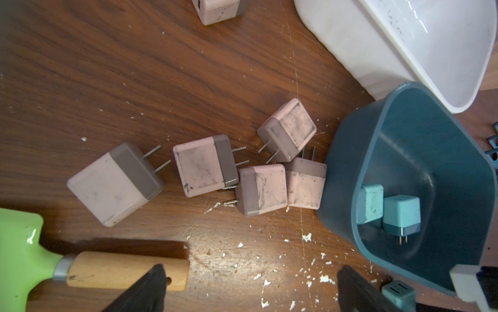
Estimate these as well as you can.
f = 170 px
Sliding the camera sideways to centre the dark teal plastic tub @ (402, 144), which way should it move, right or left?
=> Right.
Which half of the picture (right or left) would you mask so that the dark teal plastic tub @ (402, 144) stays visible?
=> Left.
